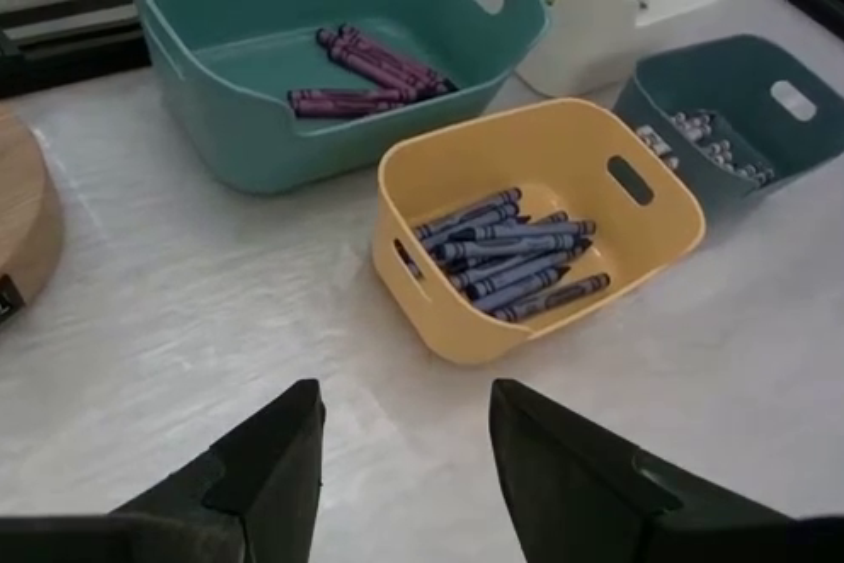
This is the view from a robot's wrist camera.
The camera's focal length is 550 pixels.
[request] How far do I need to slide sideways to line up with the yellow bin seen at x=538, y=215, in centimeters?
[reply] It comes to 9.9 centimeters right.
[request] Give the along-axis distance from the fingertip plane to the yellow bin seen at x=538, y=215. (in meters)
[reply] Roughly 0.235 meters.
